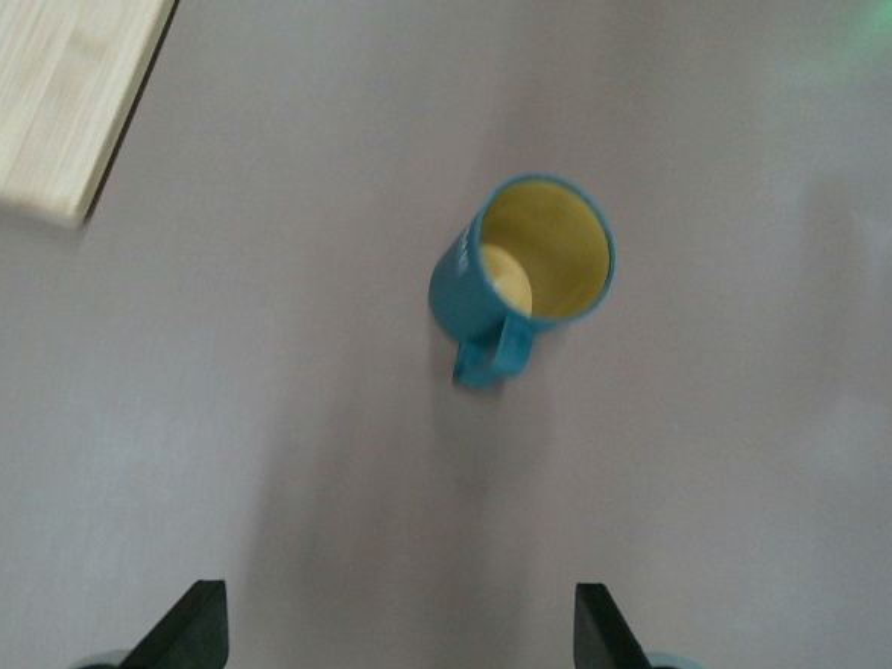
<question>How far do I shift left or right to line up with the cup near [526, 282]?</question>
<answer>Right by 6.5 cm.</answer>
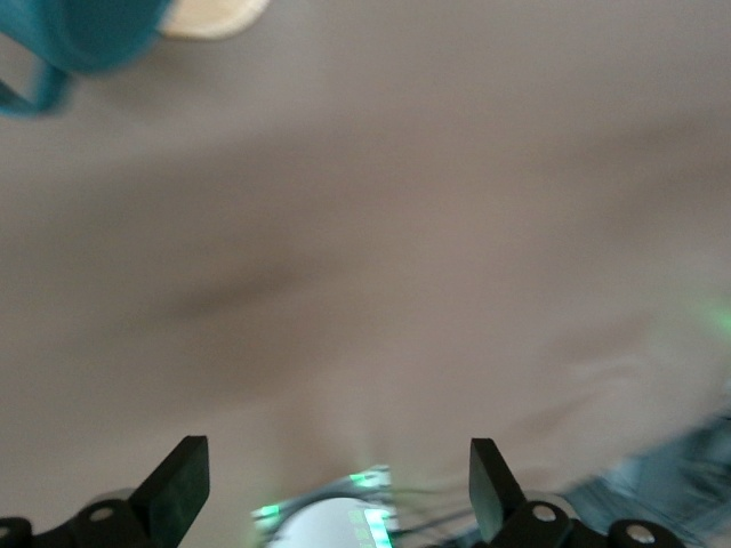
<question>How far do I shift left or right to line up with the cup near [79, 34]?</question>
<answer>Left by 14.8 cm.</answer>
